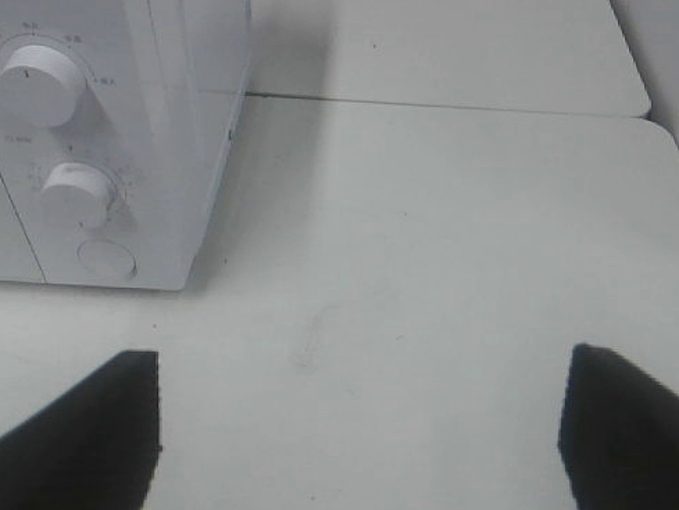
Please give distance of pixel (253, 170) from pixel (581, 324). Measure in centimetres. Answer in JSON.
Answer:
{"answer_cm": 28.6}
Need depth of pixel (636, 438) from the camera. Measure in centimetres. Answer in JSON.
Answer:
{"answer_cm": 9.5}
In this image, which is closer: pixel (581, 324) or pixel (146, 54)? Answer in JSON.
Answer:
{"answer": "pixel (146, 54)"}
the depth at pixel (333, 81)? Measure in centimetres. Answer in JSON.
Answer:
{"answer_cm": 66.6}
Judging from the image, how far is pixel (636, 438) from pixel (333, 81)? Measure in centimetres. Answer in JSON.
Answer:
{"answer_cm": 60.5}
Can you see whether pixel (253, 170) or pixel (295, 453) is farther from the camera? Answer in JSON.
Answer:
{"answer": "pixel (253, 170)"}
